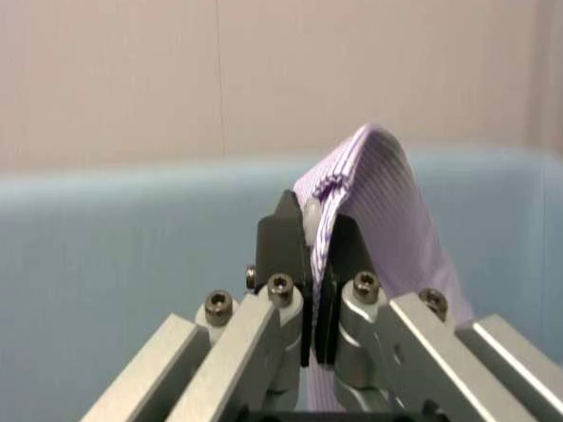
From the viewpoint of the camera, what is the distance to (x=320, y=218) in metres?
0.121

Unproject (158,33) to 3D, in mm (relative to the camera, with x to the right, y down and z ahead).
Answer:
(-234, -252, 574)

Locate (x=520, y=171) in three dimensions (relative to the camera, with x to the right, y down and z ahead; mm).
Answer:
(465, -58, 613)

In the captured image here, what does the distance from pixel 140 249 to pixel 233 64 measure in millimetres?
320

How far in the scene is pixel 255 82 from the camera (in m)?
0.622

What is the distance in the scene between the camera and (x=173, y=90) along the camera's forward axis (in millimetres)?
593

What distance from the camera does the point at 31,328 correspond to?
46.7 cm

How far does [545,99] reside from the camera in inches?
28.69

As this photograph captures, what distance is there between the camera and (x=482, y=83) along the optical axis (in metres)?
0.698

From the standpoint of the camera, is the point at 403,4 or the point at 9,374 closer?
the point at 9,374

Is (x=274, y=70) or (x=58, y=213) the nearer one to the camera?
(x=58, y=213)

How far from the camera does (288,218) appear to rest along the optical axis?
0.420 feet

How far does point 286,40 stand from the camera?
0.622 metres

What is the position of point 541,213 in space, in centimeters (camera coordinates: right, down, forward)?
(51.1, 0.4, 62.1)

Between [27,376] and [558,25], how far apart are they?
1.170 meters

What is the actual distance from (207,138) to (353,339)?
0.566m

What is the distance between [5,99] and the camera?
53.6 centimetres

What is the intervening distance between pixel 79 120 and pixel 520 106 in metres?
0.941

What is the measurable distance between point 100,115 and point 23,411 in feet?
1.299

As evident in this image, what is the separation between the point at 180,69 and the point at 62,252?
31.9 centimetres
